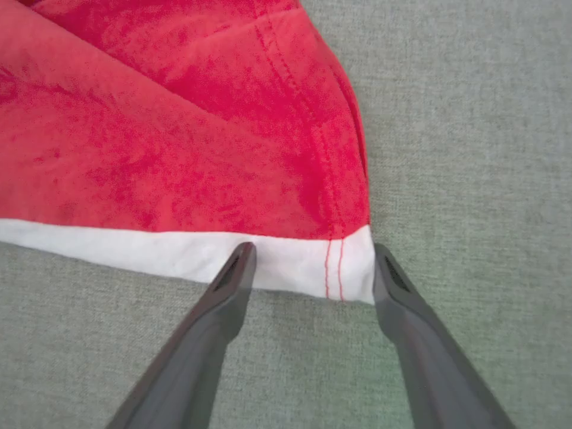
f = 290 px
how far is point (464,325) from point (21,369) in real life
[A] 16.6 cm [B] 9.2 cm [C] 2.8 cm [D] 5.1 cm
A

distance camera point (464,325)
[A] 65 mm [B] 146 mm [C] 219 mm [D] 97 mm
D

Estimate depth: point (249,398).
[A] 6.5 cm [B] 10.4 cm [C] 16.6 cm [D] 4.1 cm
B

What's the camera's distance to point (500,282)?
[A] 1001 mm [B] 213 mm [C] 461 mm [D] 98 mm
D

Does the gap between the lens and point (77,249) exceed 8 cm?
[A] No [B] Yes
B

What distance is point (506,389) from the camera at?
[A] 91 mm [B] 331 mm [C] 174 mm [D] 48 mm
A

